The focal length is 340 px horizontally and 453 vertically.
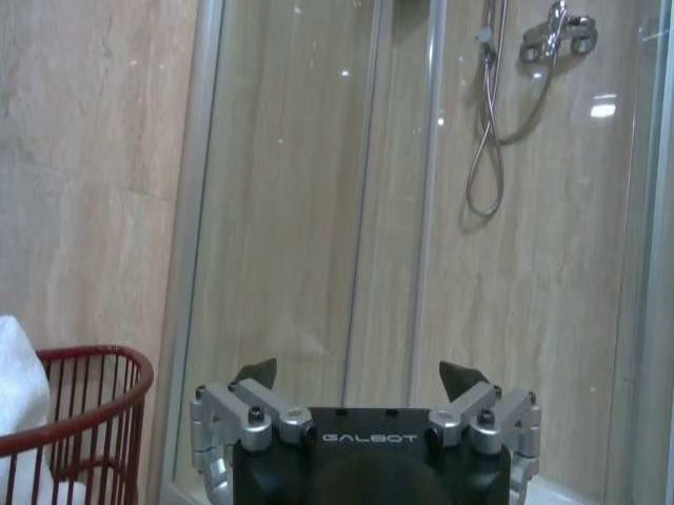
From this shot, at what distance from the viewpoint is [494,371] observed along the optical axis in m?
1.041

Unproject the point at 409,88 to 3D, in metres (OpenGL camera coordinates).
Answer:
(0.099, 0.172, -0.475)

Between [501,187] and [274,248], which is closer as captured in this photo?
[274,248]

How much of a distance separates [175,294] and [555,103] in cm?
111.4

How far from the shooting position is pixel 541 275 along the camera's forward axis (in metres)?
1.010

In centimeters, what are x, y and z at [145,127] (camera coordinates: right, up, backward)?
(-32.4, 16.3, -59.2)

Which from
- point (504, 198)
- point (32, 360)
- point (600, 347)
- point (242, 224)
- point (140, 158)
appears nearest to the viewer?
point (32, 360)

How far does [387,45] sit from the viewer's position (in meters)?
0.498

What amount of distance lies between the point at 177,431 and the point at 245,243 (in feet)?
0.931

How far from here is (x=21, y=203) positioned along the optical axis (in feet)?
1.528

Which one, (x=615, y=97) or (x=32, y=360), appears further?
(x=615, y=97)

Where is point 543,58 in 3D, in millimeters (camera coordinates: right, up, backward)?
(635, 454, -1059)

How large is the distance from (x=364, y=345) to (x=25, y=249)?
464mm

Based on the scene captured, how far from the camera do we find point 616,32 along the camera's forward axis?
3.249 ft

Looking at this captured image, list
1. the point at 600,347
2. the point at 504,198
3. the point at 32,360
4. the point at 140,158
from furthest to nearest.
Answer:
the point at 504,198, the point at 600,347, the point at 140,158, the point at 32,360

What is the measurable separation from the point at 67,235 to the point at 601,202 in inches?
48.04

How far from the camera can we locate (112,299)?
1.832ft

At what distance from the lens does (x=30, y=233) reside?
0.473 meters

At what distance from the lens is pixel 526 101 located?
1.085 metres

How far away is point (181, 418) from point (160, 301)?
6.39 inches

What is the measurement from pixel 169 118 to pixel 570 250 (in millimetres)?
1045

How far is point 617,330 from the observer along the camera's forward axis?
2.990 feet

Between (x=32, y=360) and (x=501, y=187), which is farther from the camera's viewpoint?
(x=501, y=187)
